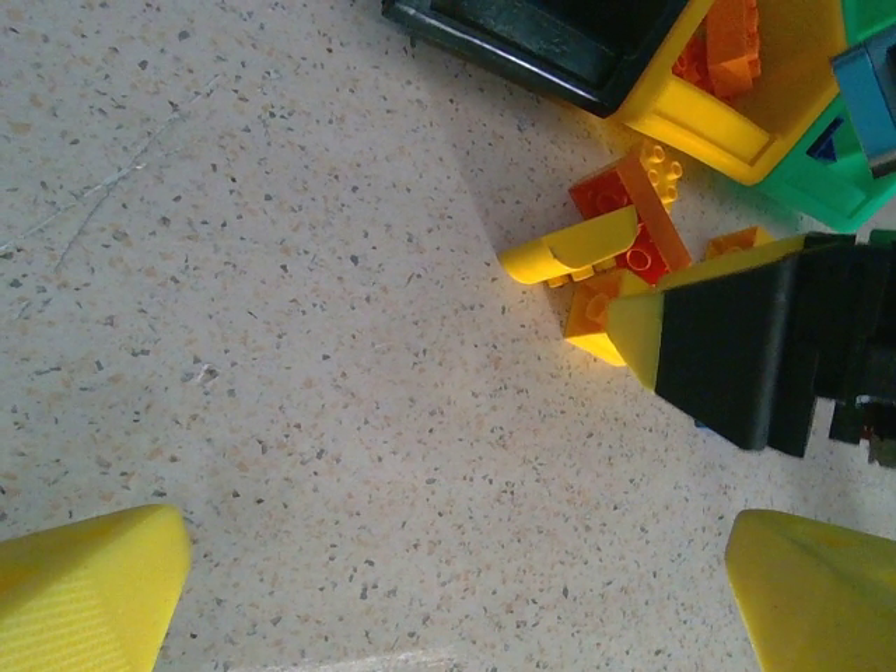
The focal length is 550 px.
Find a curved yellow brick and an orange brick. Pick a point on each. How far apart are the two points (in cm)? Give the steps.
Curved yellow brick: pixel (573, 251), depth ≈ 23.1 cm
Orange brick: pixel (655, 210), depth ≈ 26.4 cm
Difference across the image ≈ 5.4 cm
Depth difference = 26.4 - 23.1 = 3.3 cm
Total distance = √(difference across the image² + depth difference²) = √(5.4² + 3.3²) = 6.3 cm
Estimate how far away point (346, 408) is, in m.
0.204
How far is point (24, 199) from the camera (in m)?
0.160
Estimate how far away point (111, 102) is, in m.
0.174
